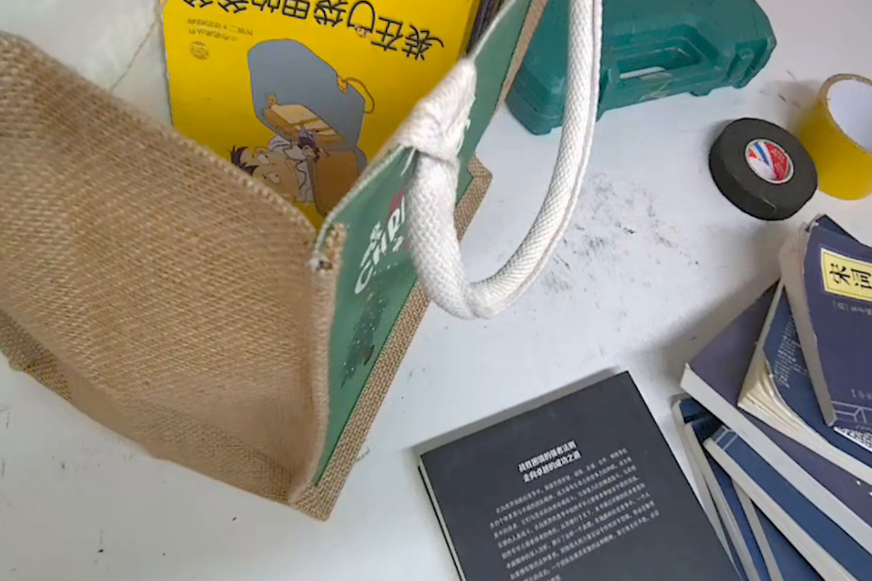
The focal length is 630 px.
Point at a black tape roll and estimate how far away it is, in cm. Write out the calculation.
Pixel: (762, 168)
Edge pixels: (723, 129), (801, 207)
Apparent size = √((801 − 723)² + (207 − 129)²) = 110 px
True size ≈ 8.5 cm
Depth = focal length × true size / apparent size = 630 × 8.5 / 110 = 48.7 cm
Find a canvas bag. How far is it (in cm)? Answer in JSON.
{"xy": [148, 281], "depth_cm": 17.7}
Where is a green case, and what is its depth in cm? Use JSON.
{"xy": [687, 31], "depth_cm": 51.9}
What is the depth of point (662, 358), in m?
0.427
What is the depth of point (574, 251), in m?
0.451
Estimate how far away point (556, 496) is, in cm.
35.7
